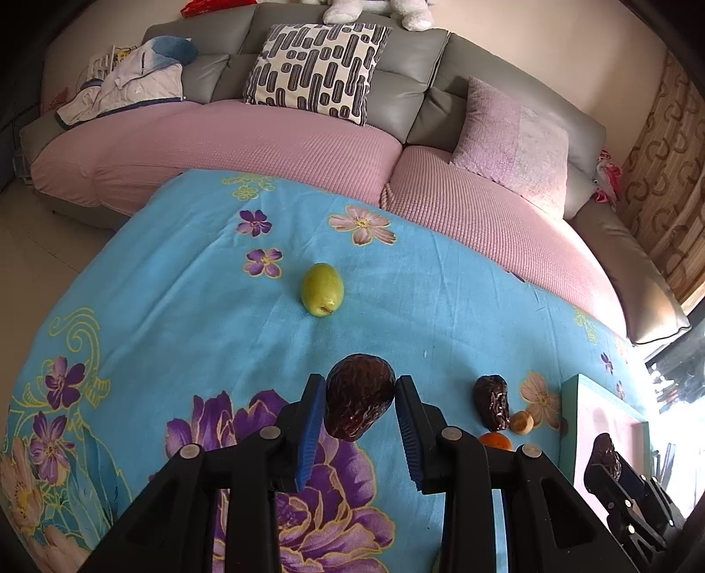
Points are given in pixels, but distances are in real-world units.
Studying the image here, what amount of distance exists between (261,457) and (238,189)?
0.35 metres

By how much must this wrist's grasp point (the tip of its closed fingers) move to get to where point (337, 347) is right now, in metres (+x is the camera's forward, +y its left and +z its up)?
(0.100, 0.016, 0.003)

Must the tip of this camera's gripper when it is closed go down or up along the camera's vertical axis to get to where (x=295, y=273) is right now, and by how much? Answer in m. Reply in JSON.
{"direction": "up", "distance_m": 0.072}

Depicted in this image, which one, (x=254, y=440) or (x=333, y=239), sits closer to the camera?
(x=254, y=440)

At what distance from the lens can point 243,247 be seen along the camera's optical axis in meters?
0.26

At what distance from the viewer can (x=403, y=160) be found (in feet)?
2.12

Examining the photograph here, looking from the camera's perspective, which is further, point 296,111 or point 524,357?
point 296,111

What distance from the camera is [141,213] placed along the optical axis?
246 mm

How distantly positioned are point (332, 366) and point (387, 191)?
39.4cm

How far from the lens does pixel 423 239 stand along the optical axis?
1.164 feet

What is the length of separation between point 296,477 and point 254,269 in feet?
0.74

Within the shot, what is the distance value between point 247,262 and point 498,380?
0.27 m

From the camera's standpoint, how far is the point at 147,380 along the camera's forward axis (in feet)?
0.52

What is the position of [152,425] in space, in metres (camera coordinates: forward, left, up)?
(0.142, 0.149, -0.083)

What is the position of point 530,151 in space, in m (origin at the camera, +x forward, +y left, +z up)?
(0.564, -0.501, 0.460)

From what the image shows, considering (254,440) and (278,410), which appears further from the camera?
(278,410)

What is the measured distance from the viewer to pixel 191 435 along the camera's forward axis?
15.0 cm

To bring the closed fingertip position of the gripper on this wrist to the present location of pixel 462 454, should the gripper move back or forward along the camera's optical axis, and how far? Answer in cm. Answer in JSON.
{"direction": "back", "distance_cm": 6.9}

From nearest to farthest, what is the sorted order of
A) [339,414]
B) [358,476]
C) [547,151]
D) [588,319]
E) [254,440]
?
[254,440]
[339,414]
[358,476]
[588,319]
[547,151]

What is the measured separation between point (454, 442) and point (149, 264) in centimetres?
29.2

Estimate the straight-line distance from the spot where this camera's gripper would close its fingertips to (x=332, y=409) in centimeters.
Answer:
1.9

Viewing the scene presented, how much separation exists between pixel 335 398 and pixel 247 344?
0.387ft

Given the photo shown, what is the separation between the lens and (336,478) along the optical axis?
6.47 inches

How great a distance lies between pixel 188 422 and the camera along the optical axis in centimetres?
15.4

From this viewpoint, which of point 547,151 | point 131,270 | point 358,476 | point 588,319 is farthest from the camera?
point 547,151

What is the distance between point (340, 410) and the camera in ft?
0.39

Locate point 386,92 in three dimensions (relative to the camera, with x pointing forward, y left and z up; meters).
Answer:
(0.658, -0.093, 0.702)
